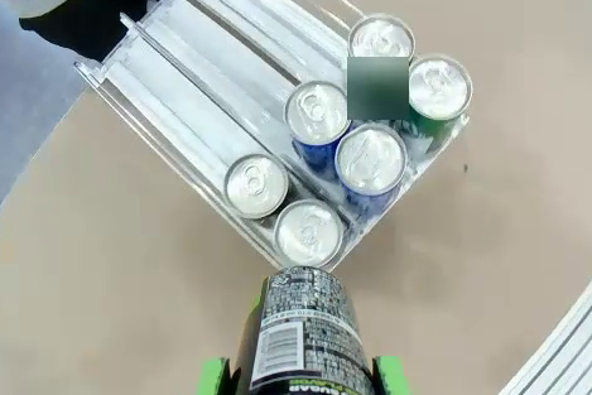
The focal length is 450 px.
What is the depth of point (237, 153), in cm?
47.4
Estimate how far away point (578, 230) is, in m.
0.43
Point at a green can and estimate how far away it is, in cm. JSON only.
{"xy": [441, 86], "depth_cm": 31.8}
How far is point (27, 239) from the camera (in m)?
0.51
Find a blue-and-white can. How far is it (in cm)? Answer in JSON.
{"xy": [317, 120], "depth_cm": 32.8}
